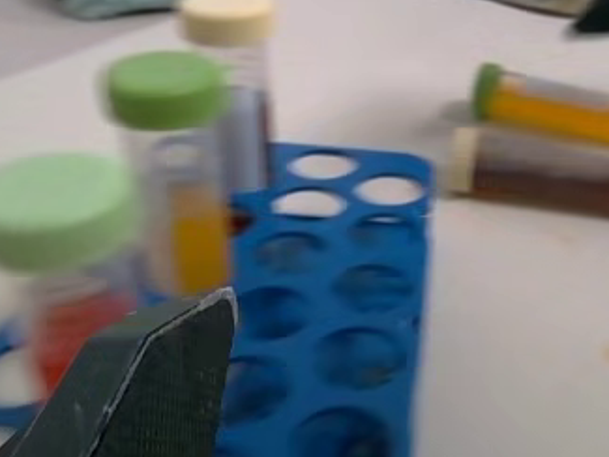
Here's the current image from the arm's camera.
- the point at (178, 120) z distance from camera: 8.6 inches.
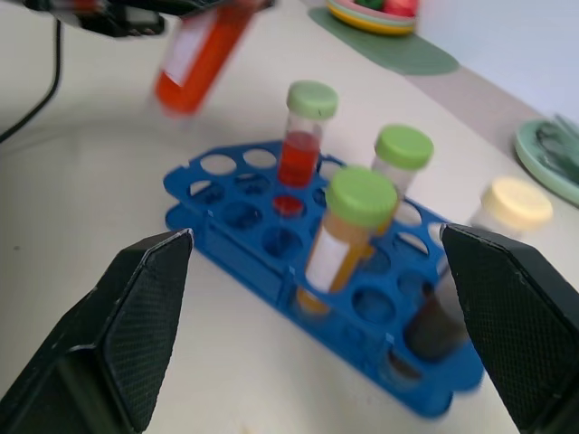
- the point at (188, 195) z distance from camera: 10.5 inches.
